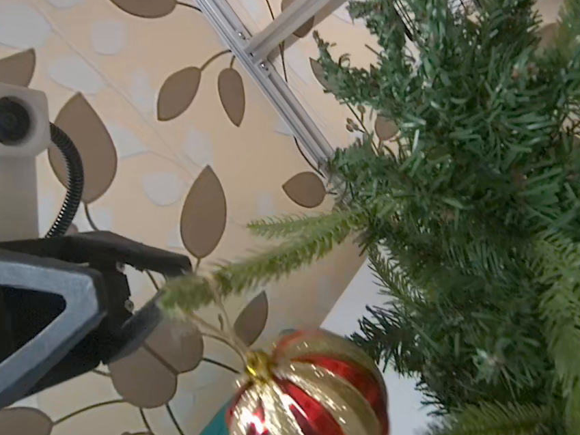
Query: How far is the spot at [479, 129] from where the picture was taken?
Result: 197 millimetres.
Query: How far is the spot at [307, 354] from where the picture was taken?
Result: 187 millimetres.
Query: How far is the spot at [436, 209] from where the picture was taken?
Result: 210 millimetres.
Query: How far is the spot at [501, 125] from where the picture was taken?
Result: 191 millimetres.
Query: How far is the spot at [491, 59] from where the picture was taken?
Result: 185 millimetres.
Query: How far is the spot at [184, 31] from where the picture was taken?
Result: 850 millimetres.
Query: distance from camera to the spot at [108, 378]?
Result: 753 millimetres.
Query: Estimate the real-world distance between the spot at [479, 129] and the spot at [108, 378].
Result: 728 millimetres.
